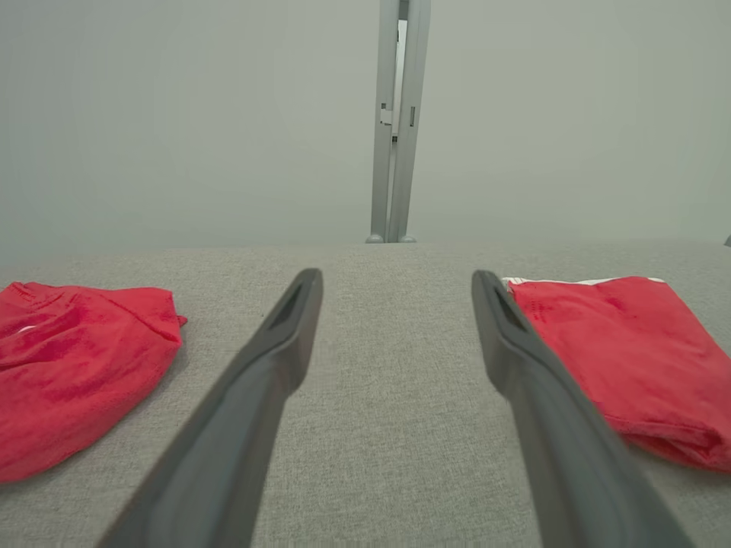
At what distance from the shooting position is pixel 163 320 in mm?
270

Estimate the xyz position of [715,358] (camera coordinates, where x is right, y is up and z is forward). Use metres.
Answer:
(0.252, -0.061, 0.249)

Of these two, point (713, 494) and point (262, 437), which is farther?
point (713, 494)

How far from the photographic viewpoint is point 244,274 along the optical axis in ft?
1.261

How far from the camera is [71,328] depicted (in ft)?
0.807

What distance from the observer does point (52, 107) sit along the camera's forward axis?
1.964 feet

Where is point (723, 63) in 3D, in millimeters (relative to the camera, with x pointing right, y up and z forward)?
(740, 436, 684)

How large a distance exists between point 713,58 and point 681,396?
0.869 m

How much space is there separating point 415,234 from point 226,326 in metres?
0.548

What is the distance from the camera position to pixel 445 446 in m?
0.222

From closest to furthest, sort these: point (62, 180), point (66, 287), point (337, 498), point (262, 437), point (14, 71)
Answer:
1. point (262, 437)
2. point (337, 498)
3. point (66, 287)
4. point (14, 71)
5. point (62, 180)

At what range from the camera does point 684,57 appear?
2.195 ft

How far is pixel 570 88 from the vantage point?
67.7 cm

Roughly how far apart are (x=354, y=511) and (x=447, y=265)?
0.280 meters

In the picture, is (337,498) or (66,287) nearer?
(337,498)

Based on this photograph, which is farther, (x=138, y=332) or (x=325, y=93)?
(x=325, y=93)

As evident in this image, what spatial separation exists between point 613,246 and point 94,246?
899 mm

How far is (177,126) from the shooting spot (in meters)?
0.639

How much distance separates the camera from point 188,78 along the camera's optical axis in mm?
605

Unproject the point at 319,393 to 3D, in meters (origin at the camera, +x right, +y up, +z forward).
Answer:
(-0.031, -0.080, 0.253)

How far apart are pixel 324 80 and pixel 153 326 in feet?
1.739

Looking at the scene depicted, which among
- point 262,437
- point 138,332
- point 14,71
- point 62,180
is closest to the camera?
point 262,437

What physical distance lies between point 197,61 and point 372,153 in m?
0.327
